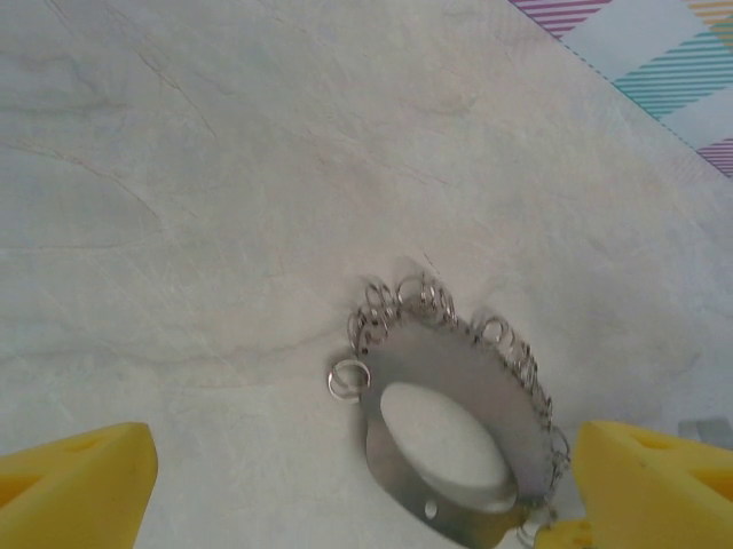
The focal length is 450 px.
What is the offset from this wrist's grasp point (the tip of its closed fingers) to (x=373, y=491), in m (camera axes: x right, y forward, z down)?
(0.007, 0.151, 0.082)

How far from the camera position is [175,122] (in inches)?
8.78

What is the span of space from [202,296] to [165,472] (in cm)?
7.9

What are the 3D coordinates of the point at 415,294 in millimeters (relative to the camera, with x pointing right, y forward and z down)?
(34, 280, 12)

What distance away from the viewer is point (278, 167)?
9.74 inches

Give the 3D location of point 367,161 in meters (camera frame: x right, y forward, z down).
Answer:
(0.004, 0.279, -0.071)

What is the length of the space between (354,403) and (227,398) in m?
0.070

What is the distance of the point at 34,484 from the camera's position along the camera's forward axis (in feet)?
0.227

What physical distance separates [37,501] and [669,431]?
480 mm

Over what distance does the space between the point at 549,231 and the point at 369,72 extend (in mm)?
188

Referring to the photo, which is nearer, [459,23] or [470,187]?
[470,187]

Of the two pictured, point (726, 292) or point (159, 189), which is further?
point (726, 292)

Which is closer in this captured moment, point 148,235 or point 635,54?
point 148,235

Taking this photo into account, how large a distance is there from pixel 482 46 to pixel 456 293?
0.677 ft

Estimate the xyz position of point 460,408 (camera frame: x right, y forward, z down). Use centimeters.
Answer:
(6.4, 28.4, 8.4)

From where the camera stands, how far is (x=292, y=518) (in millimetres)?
219

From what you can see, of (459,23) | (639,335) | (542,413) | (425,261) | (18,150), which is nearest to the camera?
(18,150)

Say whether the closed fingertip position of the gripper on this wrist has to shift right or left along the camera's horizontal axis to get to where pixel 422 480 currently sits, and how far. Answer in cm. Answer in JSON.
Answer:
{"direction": "right", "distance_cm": 3.5}

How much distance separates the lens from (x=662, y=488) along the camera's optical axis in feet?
0.223

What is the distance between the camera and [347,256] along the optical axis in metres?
0.260

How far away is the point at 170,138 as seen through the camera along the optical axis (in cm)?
22.0

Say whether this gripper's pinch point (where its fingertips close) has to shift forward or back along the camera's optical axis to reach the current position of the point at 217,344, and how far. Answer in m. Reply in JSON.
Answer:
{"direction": "forward", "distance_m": 0.122}

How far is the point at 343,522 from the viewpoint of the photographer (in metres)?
0.232

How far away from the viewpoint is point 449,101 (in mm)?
326

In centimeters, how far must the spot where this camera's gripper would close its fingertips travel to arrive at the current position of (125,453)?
4.6

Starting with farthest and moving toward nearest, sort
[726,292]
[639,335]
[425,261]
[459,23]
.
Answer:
1. [726,292]
2. [639,335]
3. [459,23]
4. [425,261]
